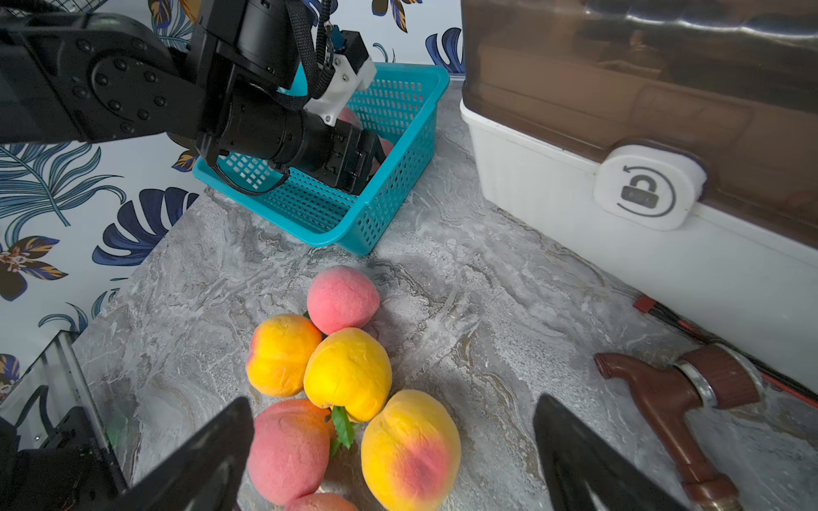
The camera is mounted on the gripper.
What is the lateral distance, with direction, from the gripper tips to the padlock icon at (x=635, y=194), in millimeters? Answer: right by 144 mm
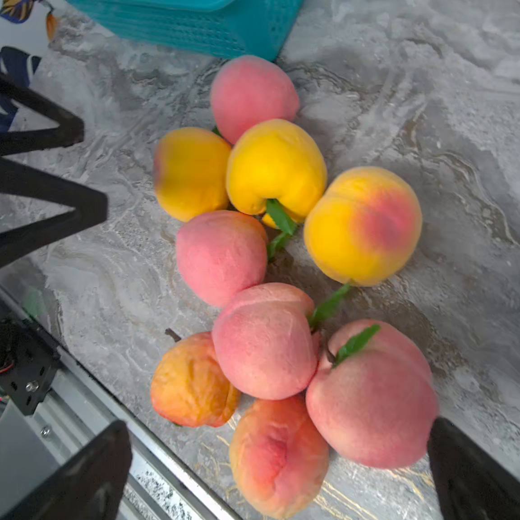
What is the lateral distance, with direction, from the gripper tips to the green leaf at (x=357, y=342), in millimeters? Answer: right by 44 mm
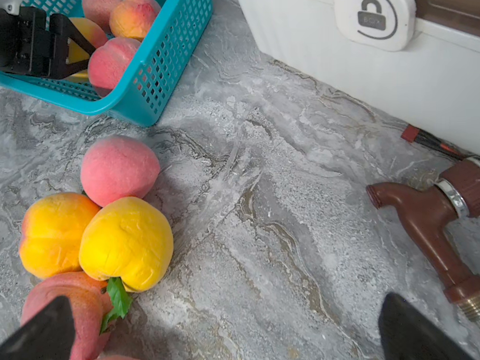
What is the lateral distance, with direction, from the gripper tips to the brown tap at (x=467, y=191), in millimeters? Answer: right by 172 mm
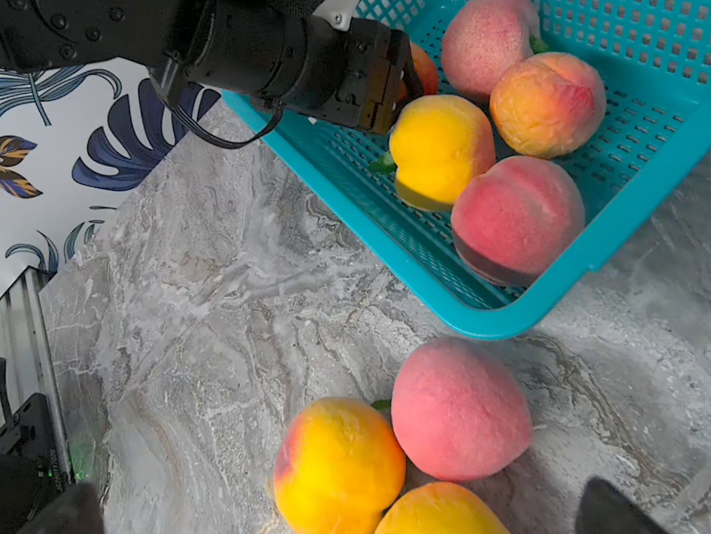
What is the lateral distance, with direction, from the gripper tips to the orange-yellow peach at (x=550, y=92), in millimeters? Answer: right by 131 mm
